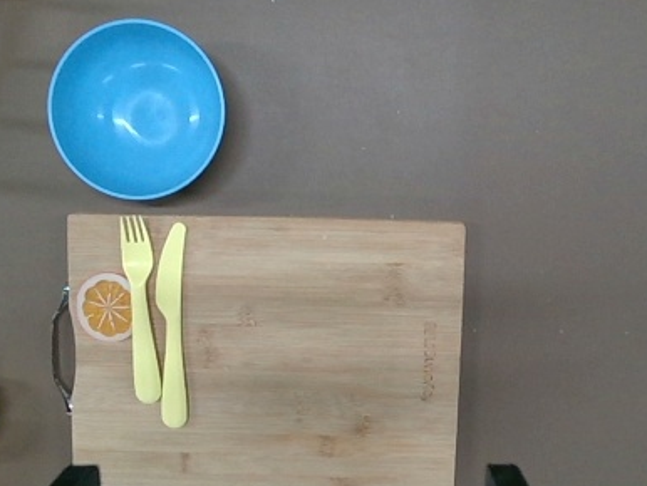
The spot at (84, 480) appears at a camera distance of 14.4 cm.
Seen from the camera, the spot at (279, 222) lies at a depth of 53.9 cm.
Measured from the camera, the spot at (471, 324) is 55.6 cm away.
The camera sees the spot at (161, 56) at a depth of 51.8 cm.
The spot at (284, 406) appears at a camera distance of 55.5 cm.
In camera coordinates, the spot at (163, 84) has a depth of 53.2 cm.
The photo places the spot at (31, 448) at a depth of 57.8 cm.
